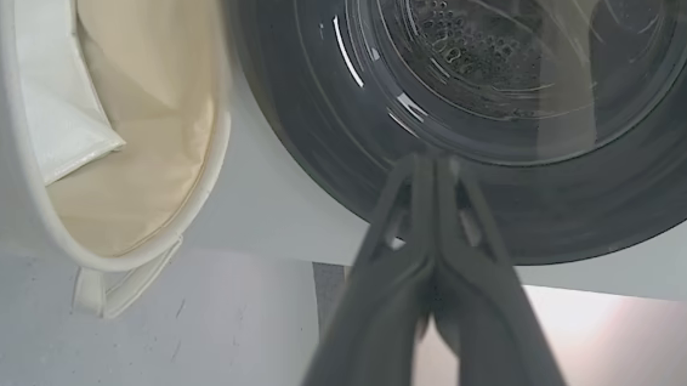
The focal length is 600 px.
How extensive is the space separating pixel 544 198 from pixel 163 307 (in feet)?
1.994

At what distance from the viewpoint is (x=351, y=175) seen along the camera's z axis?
57.5cm

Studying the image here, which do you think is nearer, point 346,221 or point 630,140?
point 630,140

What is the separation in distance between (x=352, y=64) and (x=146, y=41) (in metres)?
0.195

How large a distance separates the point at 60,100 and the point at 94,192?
0.095 meters

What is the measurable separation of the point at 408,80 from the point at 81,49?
0.310 meters

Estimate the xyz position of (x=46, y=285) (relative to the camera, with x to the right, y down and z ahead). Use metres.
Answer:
(-0.309, 0.095, 0.711)

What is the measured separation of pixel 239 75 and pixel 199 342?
58.6cm

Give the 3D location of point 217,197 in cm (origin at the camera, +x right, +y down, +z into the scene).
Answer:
(-13.3, 0.3, 69.3)

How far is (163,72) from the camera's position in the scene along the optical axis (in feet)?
1.940

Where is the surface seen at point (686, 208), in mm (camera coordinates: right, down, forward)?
(302, 18, 494)

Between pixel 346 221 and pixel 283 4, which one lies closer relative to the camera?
pixel 283 4

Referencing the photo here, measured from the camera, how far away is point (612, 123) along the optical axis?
50.9 centimetres

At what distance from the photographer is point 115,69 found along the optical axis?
601 millimetres

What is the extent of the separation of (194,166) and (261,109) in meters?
0.078

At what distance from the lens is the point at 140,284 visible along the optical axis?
0.597 meters

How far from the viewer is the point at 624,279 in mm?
587

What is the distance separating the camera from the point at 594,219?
53.3cm

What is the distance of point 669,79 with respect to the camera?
18.56 inches

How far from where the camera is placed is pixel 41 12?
55.4 centimetres
